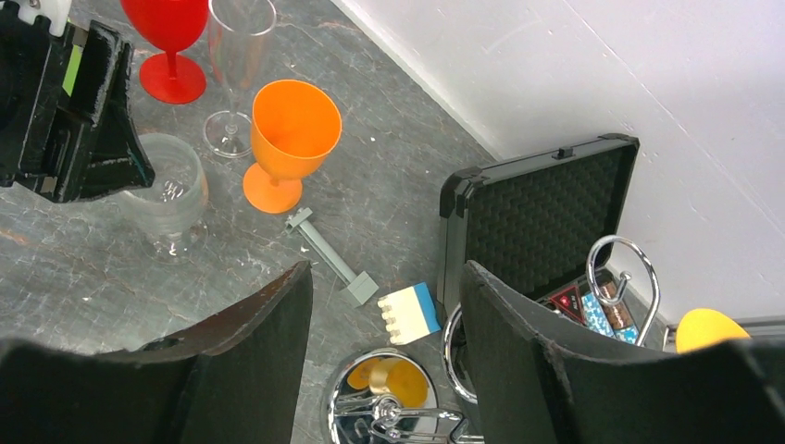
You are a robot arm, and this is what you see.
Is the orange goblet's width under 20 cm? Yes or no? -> Yes.
